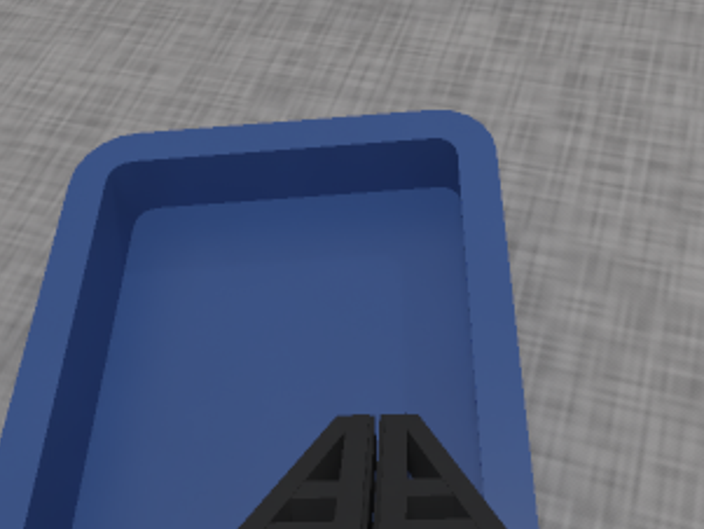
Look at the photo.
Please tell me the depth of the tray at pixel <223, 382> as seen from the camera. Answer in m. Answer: About 0.149 meters.
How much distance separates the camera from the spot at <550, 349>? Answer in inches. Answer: About 5.8 inches.
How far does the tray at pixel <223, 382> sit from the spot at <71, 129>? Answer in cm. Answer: About 7.5 centimeters.
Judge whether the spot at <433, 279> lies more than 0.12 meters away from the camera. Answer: Yes.
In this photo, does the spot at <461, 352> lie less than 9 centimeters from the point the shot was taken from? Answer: No.
